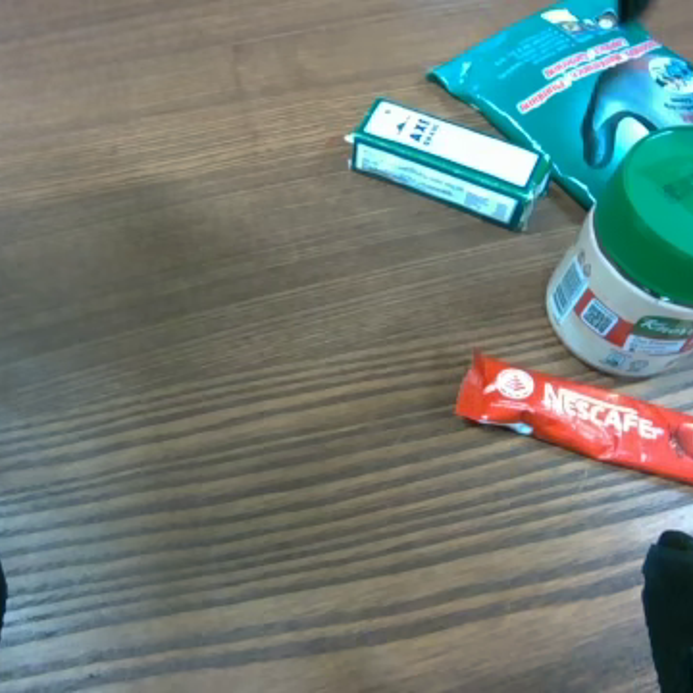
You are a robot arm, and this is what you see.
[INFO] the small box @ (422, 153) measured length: 4 inches
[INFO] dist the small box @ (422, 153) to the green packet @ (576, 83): 4 inches
